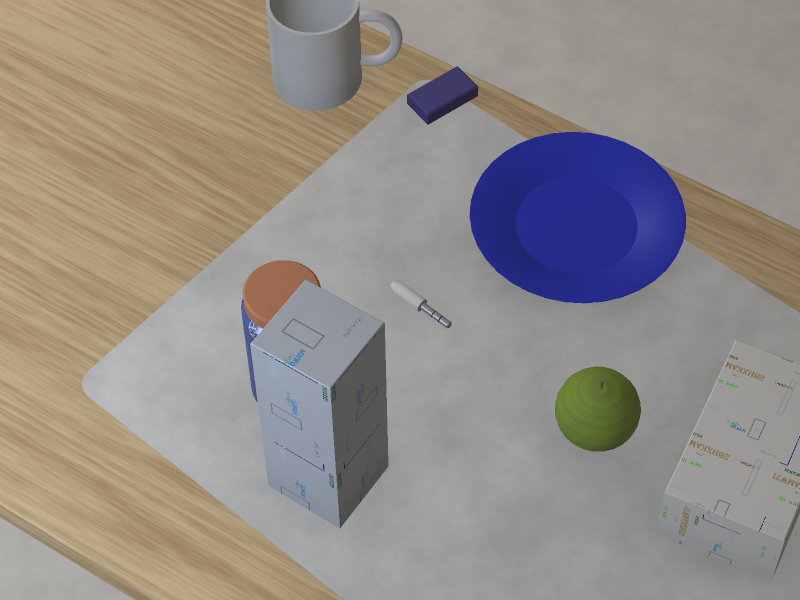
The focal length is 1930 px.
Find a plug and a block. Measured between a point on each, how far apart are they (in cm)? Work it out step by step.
Plug: pixel (417, 302), depth ≈ 158.0 cm
Block: pixel (442, 95), depth ≈ 170.2 cm
Offset across the image ≈ 18.3 cm
Depth offset = 170.2 − 158.0 = 12.2 cm
Total distance = √(offset across the image² + depth offset²) = √(18.3² + 12.2²) = 22.0 cm
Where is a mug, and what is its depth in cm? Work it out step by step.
Pixel: (324, 55)
Opposite edges: (271, 55), (395, 55)
Size in the image = 395 − 271 = 124 px
Physical size ≈ 11.0 cm
Distance from the camera = focal length × physical size / size in the image = 1930 × 11.0 / 124 = 171.2 cm
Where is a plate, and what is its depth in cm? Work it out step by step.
Pixel: (577, 217)
Opposite edges: (470, 217), (685, 217)
Size in the image = 685 − 470 = 215 px
Physical size ≈ 18.0 cm
Distance from the camera = focal length × physical size / size in the image = 1930 × 18.0 / 215 = 161.6 cm
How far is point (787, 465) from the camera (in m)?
1.43
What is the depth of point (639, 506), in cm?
148.2
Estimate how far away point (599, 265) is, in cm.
160.8
